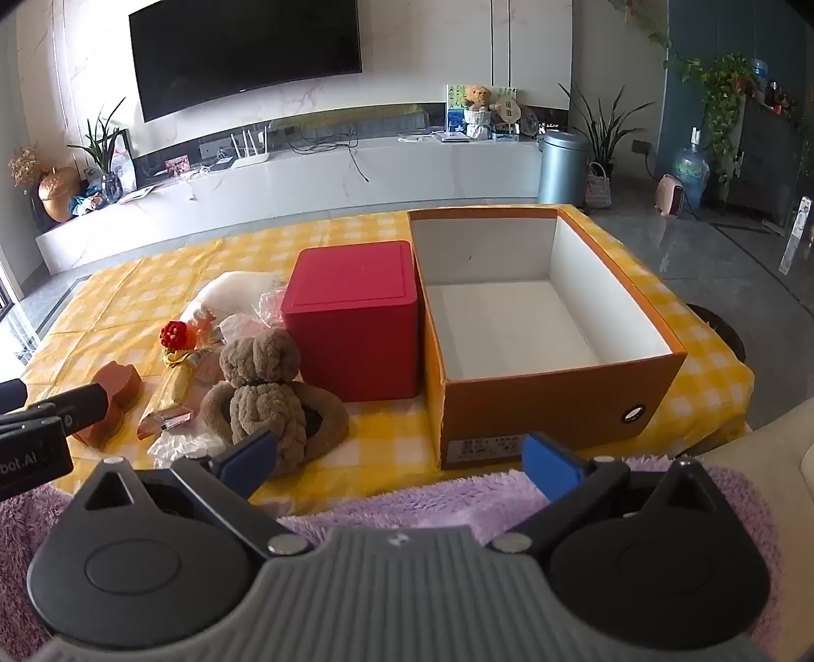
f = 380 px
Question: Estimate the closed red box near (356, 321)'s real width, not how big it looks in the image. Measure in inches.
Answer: 4.5

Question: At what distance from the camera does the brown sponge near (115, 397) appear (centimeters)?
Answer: 35.2

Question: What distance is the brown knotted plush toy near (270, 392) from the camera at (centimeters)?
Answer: 30.6

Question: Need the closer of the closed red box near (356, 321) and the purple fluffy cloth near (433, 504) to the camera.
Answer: purple fluffy cloth

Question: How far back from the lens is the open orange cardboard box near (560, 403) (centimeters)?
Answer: 26.5

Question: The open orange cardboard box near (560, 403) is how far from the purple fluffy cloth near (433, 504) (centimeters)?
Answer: 11.9

